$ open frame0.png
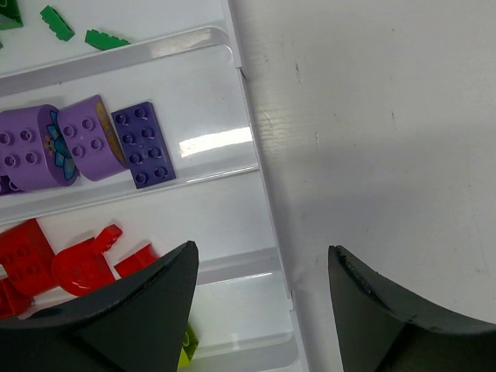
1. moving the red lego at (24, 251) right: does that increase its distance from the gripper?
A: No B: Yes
A
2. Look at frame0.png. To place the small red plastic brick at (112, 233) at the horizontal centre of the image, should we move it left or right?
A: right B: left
A
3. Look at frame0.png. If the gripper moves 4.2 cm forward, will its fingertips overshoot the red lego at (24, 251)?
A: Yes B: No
B
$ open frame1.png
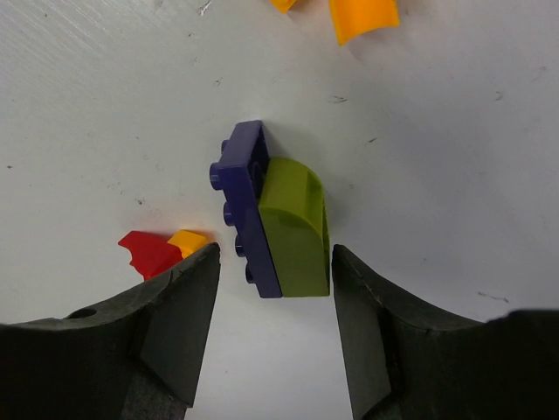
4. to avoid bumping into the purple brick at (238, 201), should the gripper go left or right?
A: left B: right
B
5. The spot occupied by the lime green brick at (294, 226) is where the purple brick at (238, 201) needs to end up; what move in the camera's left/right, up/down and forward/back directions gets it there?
1.8 cm to the right, then 0.8 cm down, then 0.4 cm forward
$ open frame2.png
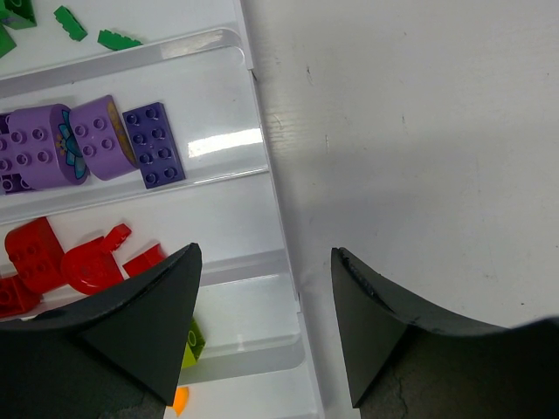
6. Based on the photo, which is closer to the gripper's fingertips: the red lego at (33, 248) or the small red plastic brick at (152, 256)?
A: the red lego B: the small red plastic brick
B
